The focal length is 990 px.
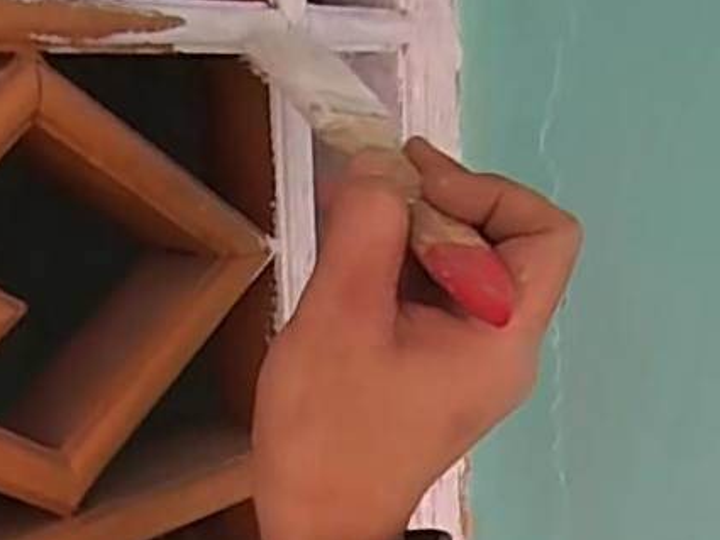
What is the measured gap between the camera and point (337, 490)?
266 mm

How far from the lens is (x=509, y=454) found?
1.604 ft

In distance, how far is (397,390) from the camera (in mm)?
266

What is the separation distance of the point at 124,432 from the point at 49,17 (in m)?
0.147

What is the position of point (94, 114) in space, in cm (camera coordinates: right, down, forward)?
(-9.0, -5.3, 33.6)

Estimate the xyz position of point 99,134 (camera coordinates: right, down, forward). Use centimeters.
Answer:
(-8.9, -4.6, 33.9)

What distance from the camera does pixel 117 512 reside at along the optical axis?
355 millimetres

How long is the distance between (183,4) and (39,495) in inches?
7.12

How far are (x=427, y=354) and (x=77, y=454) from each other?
146mm

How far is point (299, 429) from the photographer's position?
0.268 meters

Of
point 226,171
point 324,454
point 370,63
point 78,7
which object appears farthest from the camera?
point 370,63

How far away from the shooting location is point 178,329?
37.4 centimetres

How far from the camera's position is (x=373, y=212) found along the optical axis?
27.5 cm

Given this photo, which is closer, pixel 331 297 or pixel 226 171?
pixel 331 297

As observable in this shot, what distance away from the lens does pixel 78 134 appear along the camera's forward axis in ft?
1.096

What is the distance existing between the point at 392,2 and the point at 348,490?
0.264 metres

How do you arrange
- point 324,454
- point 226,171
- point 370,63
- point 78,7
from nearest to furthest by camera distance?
point 324,454, point 78,7, point 226,171, point 370,63

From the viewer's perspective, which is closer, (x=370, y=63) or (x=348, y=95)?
(x=348, y=95)

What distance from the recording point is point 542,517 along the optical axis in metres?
0.484

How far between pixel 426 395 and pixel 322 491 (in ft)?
0.125

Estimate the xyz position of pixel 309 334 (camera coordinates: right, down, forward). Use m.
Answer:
(-0.014, 0.018, 0.270)

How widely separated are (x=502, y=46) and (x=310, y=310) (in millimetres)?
237

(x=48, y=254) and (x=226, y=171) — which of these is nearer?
(x=226, y=171)
